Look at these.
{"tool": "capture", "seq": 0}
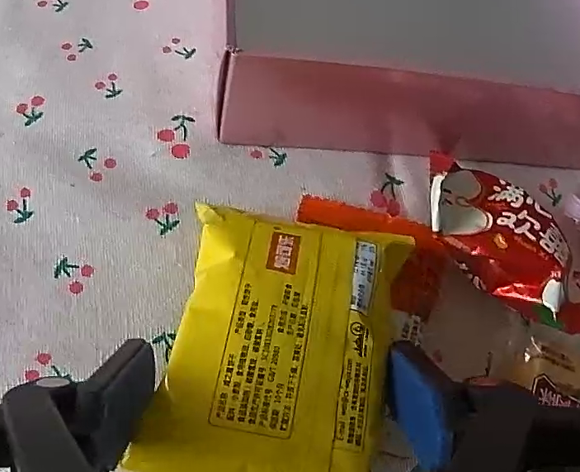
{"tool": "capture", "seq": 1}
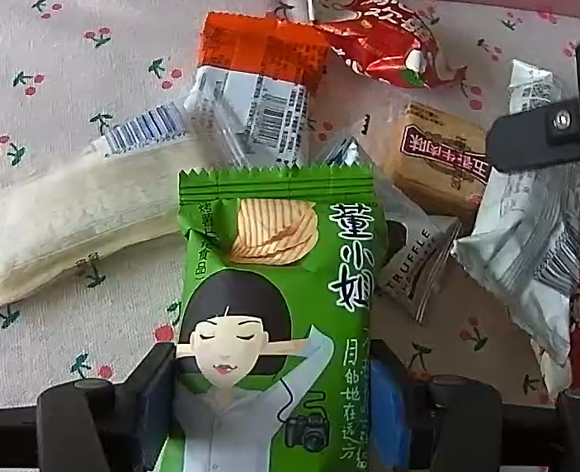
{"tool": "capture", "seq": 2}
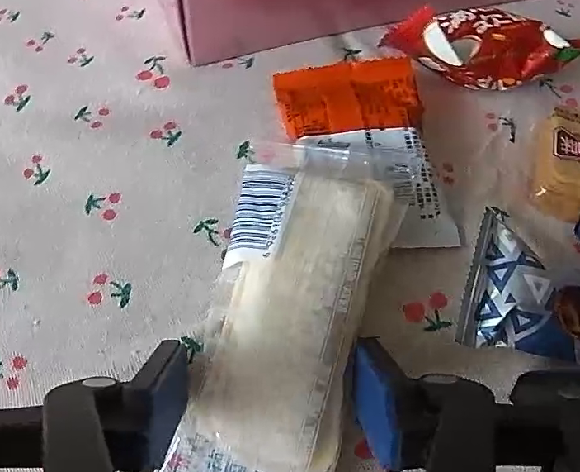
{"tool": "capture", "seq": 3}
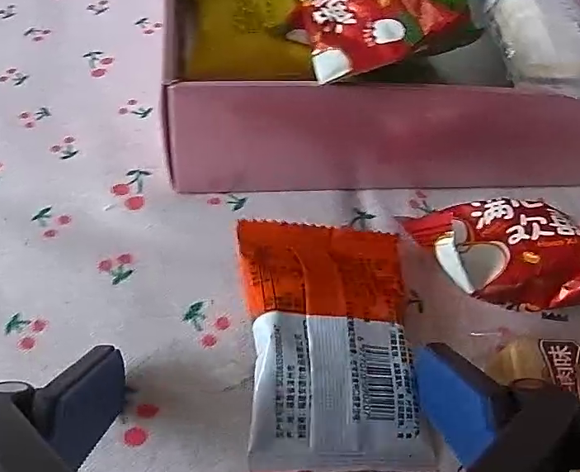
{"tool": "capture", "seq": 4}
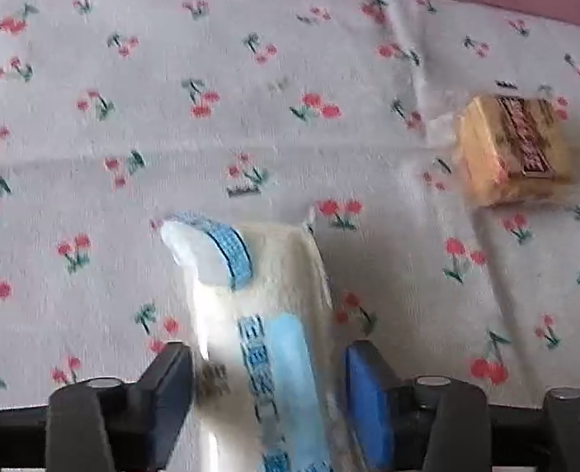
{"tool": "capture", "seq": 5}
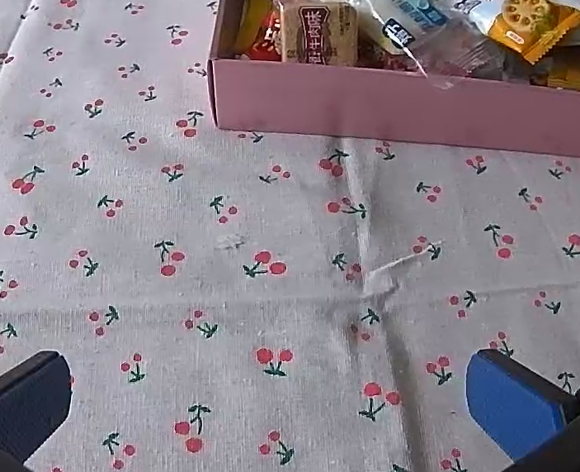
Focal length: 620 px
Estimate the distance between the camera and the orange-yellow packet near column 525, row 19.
268 mm.
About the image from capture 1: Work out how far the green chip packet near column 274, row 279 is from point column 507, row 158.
82 mm.
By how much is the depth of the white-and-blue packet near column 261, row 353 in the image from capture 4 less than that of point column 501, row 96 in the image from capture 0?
47 mm.
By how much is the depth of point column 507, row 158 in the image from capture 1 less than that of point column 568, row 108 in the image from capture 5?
100 mm.
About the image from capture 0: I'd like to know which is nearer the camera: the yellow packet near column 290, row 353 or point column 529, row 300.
The yellow packet near column 290, row 353.
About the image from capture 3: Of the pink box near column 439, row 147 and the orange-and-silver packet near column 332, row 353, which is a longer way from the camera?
The pink box.
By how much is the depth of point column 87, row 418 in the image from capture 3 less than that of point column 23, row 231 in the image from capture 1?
50 mm.
